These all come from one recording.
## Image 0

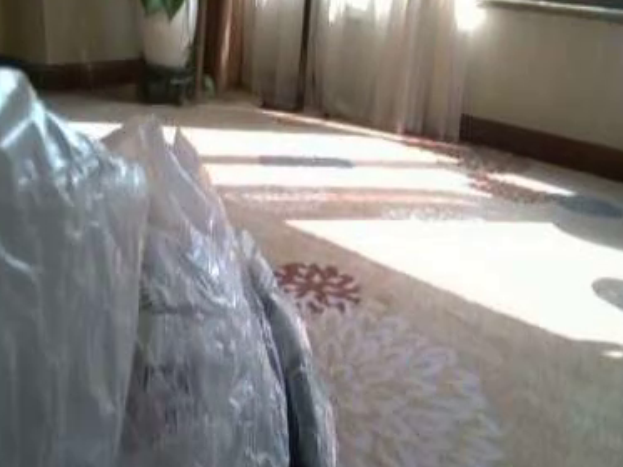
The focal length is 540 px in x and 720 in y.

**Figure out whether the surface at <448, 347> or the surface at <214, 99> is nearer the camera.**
the surface at <448, 347>

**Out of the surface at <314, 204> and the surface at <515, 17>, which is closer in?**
the surface at <314, 204>

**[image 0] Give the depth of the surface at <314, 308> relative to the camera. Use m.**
approx. 1.15 m

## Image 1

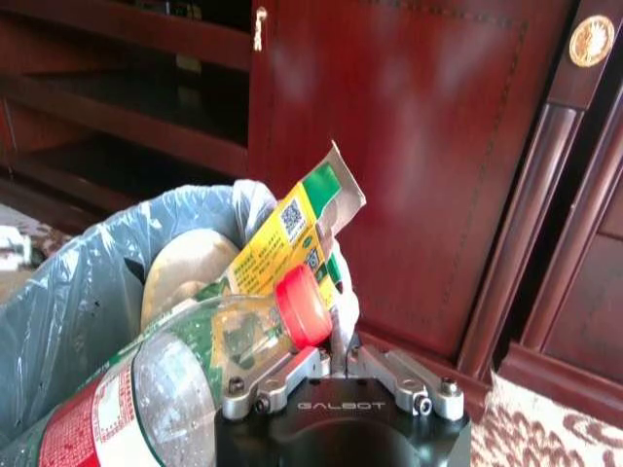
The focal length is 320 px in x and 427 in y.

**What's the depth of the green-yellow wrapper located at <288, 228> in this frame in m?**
approx. 0.22 m

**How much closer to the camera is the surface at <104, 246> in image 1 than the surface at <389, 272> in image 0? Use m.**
1.11 m

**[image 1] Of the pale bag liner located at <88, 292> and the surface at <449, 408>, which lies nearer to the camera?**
the surface at <449, 408>

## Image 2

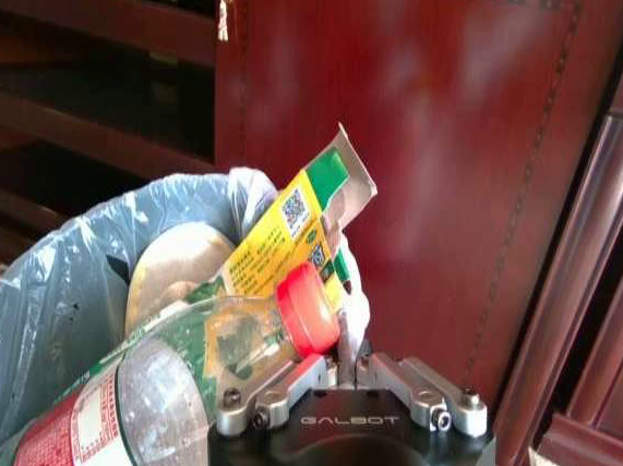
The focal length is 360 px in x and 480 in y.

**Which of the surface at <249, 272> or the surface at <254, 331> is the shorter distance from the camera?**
the surface at <254, 331>

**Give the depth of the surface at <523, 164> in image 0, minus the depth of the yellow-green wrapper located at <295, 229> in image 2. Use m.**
2.23 m

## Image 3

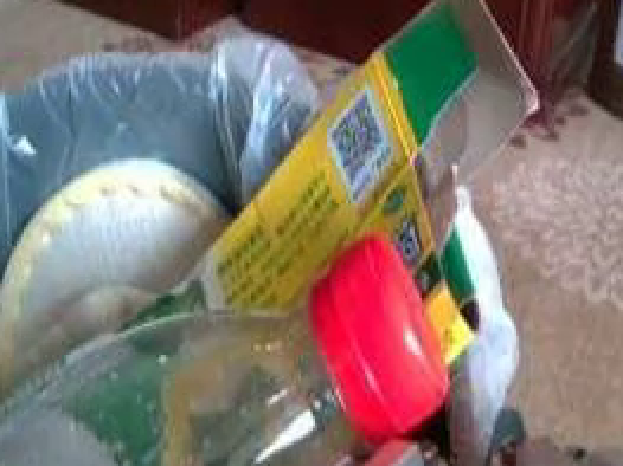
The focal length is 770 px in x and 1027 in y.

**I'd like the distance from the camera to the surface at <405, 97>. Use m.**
approx. 0.21 m

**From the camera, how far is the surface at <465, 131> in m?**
approx. 0.19 m

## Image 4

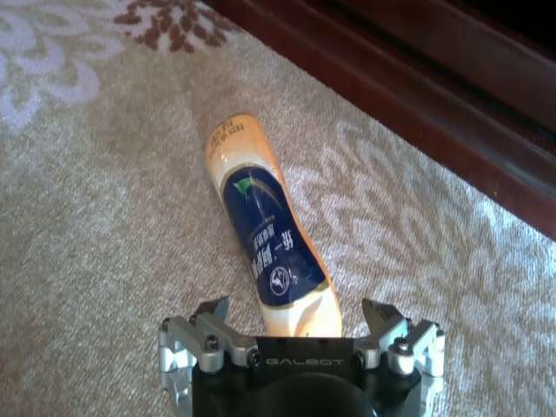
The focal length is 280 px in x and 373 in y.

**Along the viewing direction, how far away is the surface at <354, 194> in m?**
approx. 0.33 m

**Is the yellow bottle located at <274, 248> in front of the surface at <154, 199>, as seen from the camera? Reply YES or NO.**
YES

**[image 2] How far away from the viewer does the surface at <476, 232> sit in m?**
approx. 0.42 m

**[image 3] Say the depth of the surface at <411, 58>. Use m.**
approx. 0.21 m

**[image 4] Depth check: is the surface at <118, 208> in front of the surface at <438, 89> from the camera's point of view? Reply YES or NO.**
YES

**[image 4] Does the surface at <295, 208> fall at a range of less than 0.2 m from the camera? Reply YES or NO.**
NO

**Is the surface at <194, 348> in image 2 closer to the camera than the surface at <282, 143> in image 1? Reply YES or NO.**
YES

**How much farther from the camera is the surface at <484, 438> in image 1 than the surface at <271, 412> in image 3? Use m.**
0.39 m

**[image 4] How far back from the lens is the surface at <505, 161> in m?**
approx. 0.33 m

